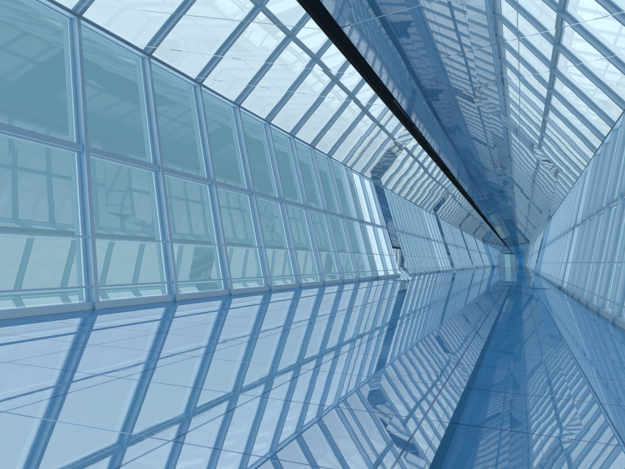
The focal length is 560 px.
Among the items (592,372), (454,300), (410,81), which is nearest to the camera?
(592,372)

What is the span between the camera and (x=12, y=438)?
2915 millimetres

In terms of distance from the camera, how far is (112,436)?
2995 millimetres

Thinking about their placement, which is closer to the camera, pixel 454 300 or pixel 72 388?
pixel 72 388

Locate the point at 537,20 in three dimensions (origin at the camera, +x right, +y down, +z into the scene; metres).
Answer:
(3.11, -2.84, 7.18)

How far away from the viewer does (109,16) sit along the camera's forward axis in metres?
8.35

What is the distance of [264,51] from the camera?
837cm

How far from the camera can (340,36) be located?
725cm

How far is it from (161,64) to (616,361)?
9.23m

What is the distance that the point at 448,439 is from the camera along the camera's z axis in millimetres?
3189

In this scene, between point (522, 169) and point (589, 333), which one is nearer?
point (589, 333)

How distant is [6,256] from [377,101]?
4550 centimetres

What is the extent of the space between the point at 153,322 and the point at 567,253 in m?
19.6

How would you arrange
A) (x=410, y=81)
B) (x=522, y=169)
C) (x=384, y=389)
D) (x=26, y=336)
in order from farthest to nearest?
(x=522, y=169)
(x=410, y=81)
(x=26, y=336)
(x=384, y=389)

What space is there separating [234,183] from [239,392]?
34.1 metres

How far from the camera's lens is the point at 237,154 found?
3860 centimetres

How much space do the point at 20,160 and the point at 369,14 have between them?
49.0 meters

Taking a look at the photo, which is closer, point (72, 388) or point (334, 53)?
point (72, 388)

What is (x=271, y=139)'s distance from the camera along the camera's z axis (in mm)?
16283

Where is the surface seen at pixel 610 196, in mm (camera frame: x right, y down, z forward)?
(6982, -868, 13336)

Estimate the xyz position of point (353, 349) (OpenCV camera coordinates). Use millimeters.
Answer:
(394, 1037, 5888)

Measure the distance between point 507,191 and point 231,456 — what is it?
81.0 ft

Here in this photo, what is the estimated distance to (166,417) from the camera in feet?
11.0
